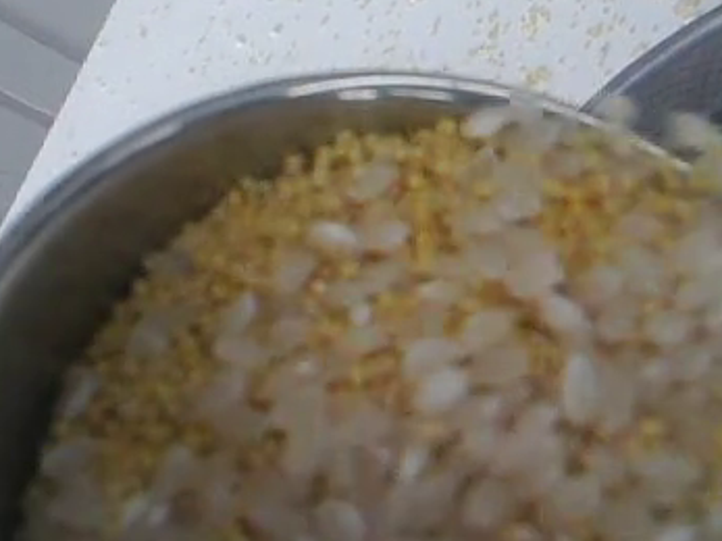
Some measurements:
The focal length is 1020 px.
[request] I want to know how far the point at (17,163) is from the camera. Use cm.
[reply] 94.6cm.
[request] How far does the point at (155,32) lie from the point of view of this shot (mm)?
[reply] 450mm.
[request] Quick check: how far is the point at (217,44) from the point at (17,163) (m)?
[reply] 0.587m.
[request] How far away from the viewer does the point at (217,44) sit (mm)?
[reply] 420mm.
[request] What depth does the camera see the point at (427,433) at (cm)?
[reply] 8.4cm.
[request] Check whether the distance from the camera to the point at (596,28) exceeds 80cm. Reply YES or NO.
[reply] NO.
